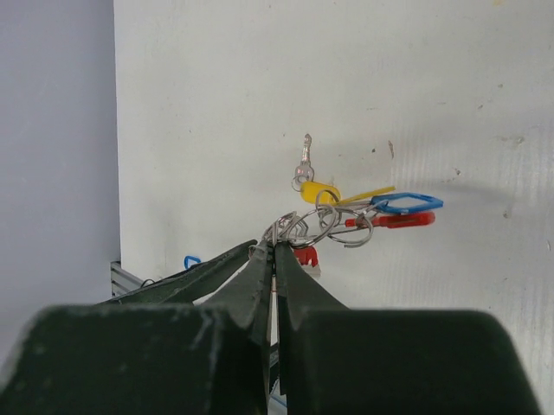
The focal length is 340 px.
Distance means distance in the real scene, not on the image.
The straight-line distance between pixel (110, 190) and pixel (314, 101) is 59.2 cm.
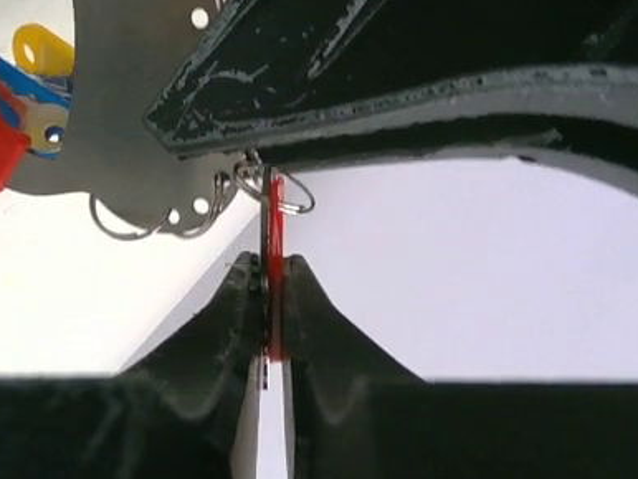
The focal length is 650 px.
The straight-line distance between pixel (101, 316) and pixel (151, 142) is 44.2 cm.
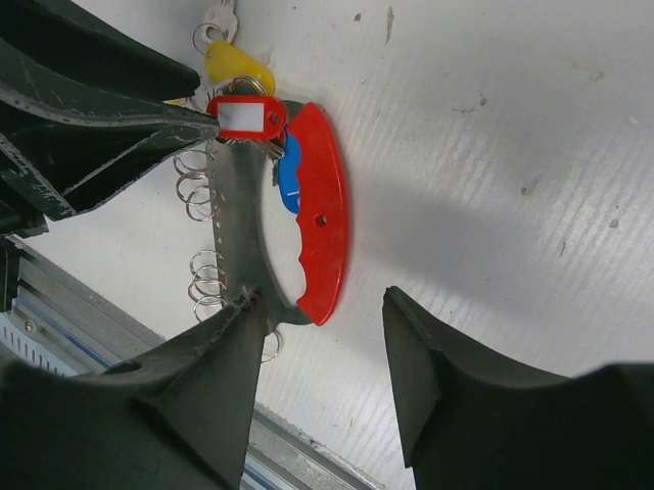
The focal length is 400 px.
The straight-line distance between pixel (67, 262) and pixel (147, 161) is 18.5 cm.
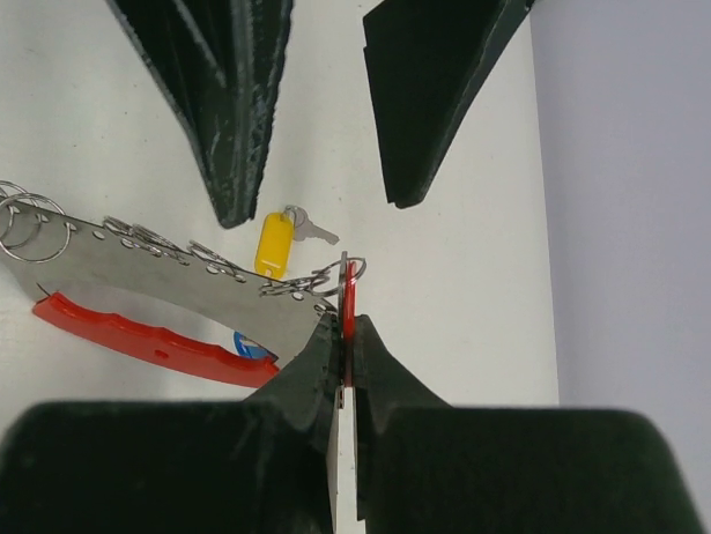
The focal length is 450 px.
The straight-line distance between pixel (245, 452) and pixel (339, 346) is 8.6 cm.
